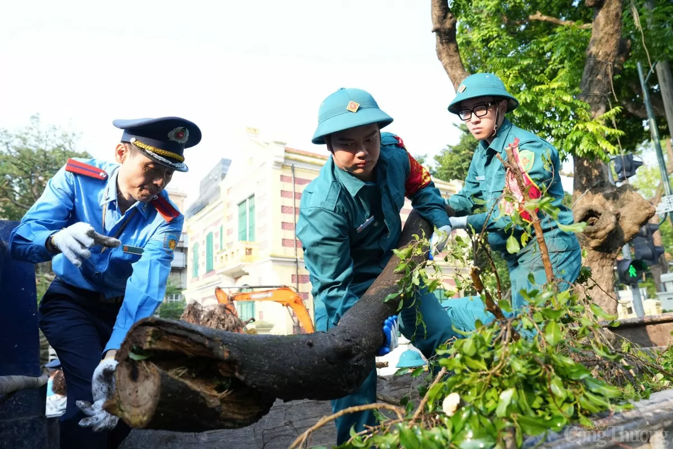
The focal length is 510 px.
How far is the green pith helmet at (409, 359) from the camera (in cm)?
539.8
